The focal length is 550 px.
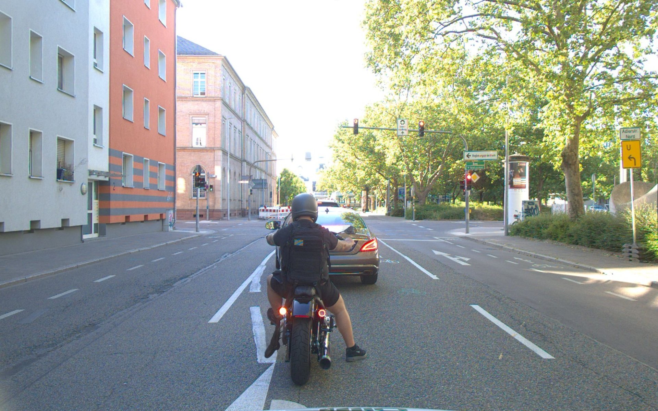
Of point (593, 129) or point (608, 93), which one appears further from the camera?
point (608, 93)

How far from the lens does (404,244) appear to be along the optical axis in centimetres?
2199

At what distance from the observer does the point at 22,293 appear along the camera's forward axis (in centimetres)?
989

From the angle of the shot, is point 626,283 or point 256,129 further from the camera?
point 256,129

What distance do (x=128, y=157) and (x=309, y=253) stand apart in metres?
21.6

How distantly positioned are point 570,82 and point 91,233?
17761mm

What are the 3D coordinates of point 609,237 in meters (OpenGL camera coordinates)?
(8.49, -1.03, -17.07)

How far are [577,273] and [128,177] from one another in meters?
18.9

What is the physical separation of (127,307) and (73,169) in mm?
11792

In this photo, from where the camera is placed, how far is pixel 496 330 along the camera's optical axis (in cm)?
688

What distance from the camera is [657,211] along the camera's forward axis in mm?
17372

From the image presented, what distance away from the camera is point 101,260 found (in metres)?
15.2

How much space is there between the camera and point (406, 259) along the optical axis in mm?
15478

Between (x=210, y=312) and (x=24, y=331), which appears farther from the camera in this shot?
(x=210, y=312)

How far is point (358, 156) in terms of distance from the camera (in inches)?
3021

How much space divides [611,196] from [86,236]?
61.0 ft

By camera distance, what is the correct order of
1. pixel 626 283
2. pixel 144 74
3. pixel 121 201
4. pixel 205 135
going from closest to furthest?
pixel 626 283, pixel 121 201, pixel 144 74, pixel 205 135

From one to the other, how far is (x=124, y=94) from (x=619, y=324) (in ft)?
72.9

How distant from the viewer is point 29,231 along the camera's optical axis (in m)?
16.4

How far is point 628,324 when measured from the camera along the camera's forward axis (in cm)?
739

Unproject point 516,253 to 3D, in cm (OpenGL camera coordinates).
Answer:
(623, -166, -1892)

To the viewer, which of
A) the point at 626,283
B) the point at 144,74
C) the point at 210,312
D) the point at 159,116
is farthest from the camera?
the point at 159,116

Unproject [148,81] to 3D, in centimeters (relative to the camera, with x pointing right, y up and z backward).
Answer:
(-888, 551, -2639)
